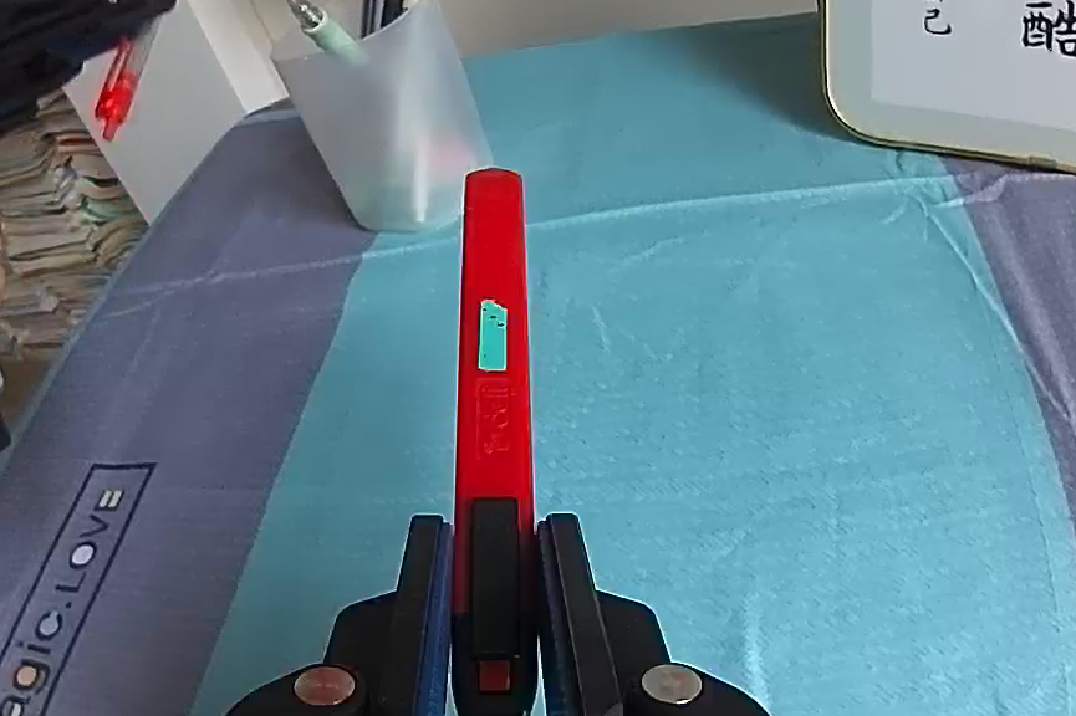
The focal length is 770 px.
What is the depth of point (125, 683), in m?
0.213
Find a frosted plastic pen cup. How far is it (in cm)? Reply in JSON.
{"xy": [397, 132], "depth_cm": 30.6}
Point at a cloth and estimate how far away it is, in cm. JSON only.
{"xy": [1019, 464], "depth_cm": 17.6}
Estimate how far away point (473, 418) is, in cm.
13.2
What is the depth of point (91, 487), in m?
0.286
